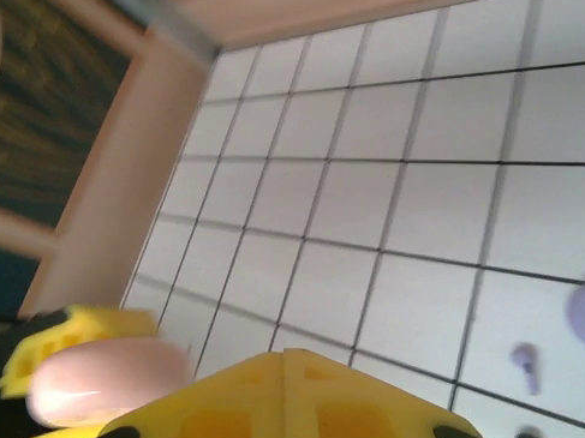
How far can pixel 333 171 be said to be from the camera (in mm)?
559

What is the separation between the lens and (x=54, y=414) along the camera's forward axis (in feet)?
0.461

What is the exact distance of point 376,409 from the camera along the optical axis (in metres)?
0.071

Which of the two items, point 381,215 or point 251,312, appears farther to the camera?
point 251,312

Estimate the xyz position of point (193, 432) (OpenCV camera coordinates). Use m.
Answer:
(-0.015, 0.032, 0.071)

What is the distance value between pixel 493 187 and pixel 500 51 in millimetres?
152

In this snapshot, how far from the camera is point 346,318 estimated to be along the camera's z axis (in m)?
0.479

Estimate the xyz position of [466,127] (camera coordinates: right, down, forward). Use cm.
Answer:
(17.3, -9.1, 47.5)

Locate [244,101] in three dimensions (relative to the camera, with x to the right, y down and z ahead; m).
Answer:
(-0.073, -0.179, 0.714)

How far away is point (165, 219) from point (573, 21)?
573mm

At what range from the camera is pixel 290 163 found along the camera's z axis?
0.608 metres

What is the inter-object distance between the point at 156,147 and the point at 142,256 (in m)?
0.200

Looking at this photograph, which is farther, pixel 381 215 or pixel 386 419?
pixel 381 215

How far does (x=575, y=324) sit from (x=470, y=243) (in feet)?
0.358

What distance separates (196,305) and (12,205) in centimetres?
30.2

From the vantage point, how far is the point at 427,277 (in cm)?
44.5

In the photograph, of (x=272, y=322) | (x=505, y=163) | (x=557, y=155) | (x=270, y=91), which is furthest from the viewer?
(x=270, y=91)

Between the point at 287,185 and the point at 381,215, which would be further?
the point at 287,185

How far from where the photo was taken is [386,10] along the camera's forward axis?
0.602 meters

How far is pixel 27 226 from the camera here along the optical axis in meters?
0.668

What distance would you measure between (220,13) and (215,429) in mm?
785

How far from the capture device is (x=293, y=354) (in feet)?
0.289

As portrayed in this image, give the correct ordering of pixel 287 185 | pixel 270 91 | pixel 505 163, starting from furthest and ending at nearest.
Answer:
pixel 270 91 → pixel 287 185 → pixel 505 163
